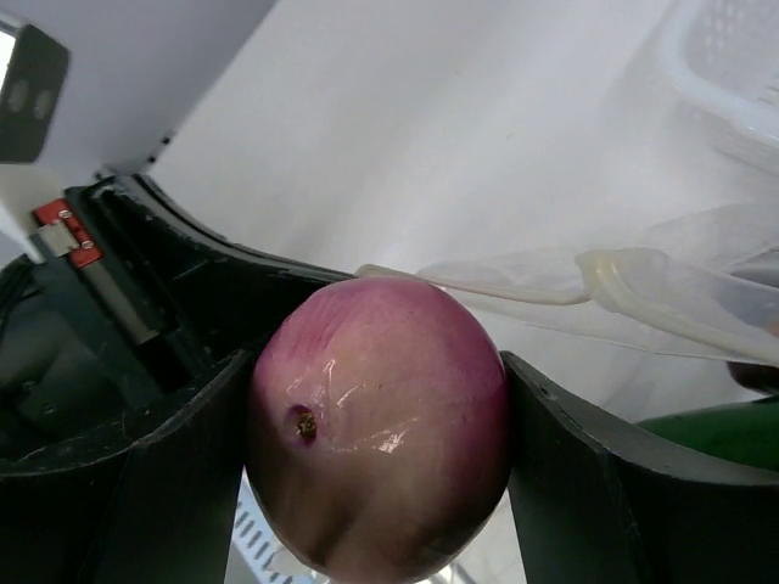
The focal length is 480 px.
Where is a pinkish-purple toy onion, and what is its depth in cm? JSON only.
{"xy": [377, 414], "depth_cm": 10.2}
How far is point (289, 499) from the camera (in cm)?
10.8
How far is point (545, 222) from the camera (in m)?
0.363
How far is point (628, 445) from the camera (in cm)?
7.9
